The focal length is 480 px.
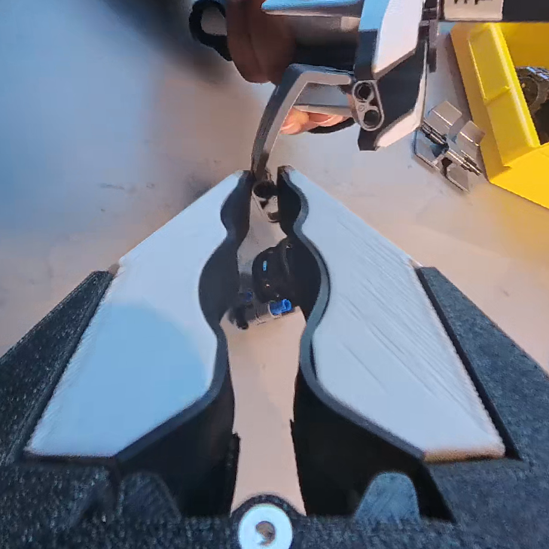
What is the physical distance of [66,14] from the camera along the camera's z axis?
0.756 feet

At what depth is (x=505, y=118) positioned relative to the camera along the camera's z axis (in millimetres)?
364

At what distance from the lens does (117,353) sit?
0.079 metres

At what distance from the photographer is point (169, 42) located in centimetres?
26.1

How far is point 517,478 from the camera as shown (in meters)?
0.064

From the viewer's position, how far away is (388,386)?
75mm

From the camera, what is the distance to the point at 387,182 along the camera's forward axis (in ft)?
1.055

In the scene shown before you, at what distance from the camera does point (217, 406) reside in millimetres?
73

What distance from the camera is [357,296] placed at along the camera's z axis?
0.090 metres
